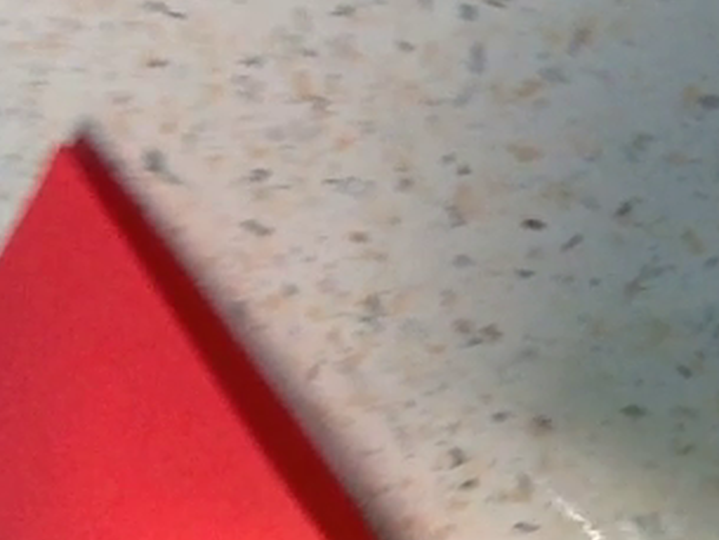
Camera-to-point at (x=609, y=36) range? Use centimetres. Roughly is fine.
10 cm.
Camera-to-point at (x=467, y=130) range? Use centimetres. Roughly is fine.
11 cm.
Camera-to-point at (x=390, y=45) range? Use centimetres. Roughly is fine.
12 cm.
Camera-to-point at (x=20, y=456) range? Use centimetres. Roughly is fine.
16 cm.
Camera-to-point at (x=300, y=350) range? Use centimetres. Roughly is fine.
13 cm.
